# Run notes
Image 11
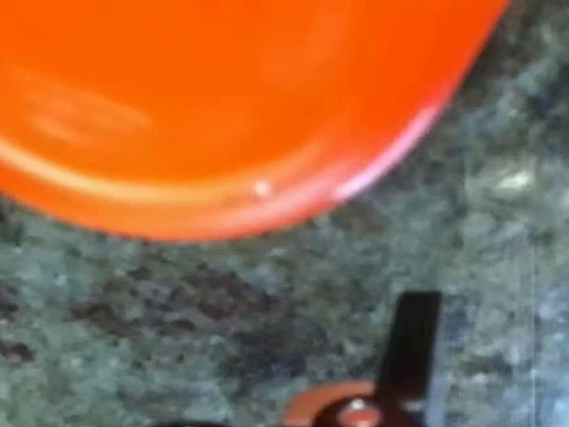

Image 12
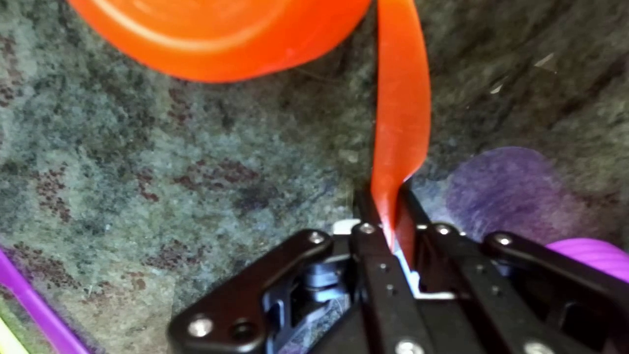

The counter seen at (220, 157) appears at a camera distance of 6.6 inches.
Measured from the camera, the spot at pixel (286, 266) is 4.1 inches away.
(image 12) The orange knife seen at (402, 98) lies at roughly 5.8 inches from the camera.
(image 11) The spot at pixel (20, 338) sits 8.4 inches from the camera.
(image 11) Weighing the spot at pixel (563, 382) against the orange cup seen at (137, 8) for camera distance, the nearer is the orange cup seen at (137, 8).
